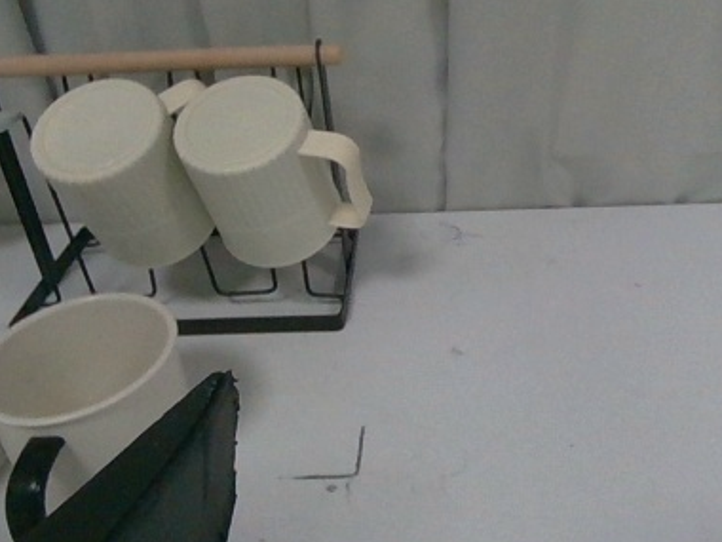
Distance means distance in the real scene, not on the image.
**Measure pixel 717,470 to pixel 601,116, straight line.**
Roughly 27.0 cm in a straight line.

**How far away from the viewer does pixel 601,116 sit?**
That's 54.5 cm.

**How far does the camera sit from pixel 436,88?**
Roughly 54.6 cm from the viewpoint.

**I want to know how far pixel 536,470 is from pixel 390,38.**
Looks like 30.2 cm.

